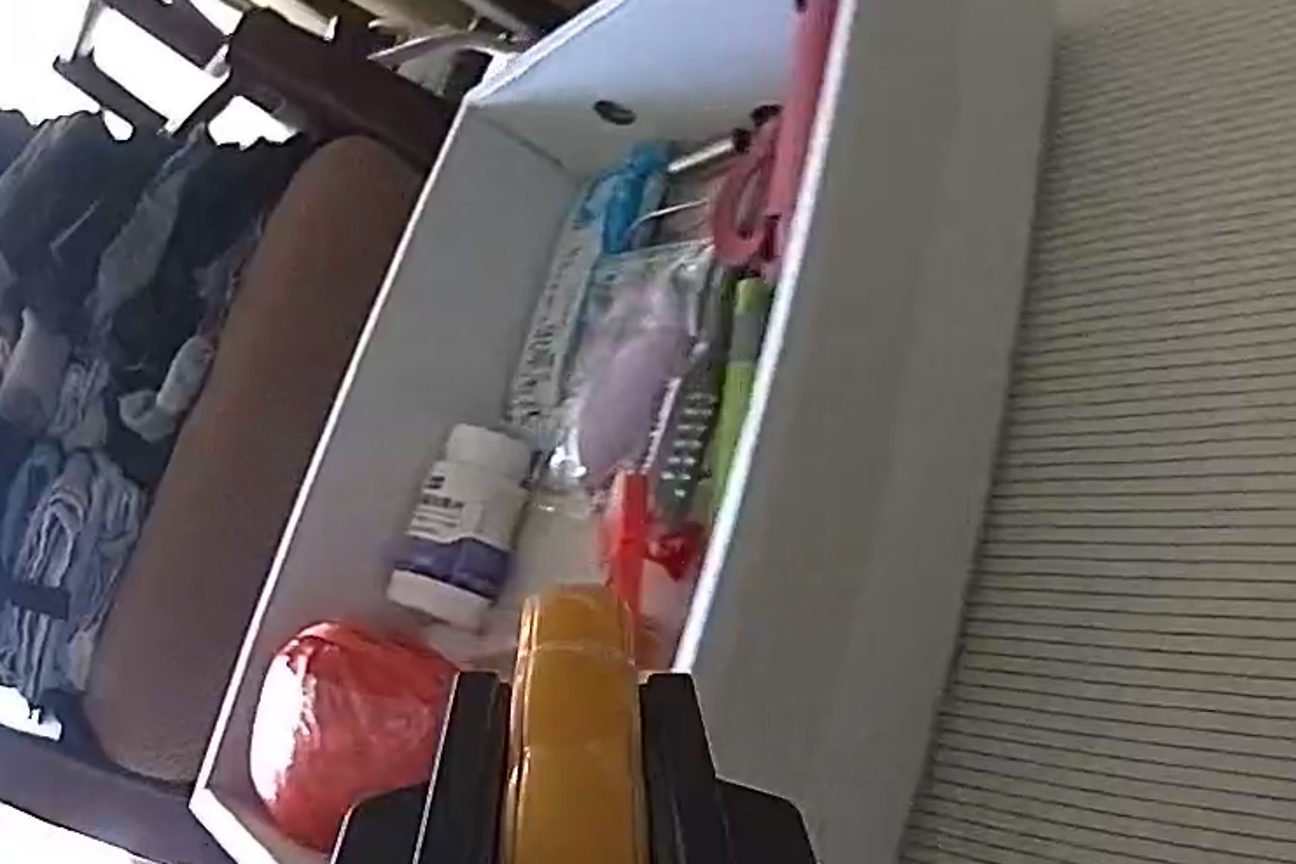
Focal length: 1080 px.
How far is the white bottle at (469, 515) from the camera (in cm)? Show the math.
Real span ~ 9.4 cm
Endpoints: (431, 618), (500, 433)
Span in pixels = sqrt((500 - 431)**2 + (618 - 433)**2) = 197 px
Distance from the camera = focal length * real span / span in pixels = 1080 * 9.4 / 197 = 51.5 cm
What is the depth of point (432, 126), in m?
1.157
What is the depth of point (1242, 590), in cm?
23.0
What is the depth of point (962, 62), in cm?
31.4
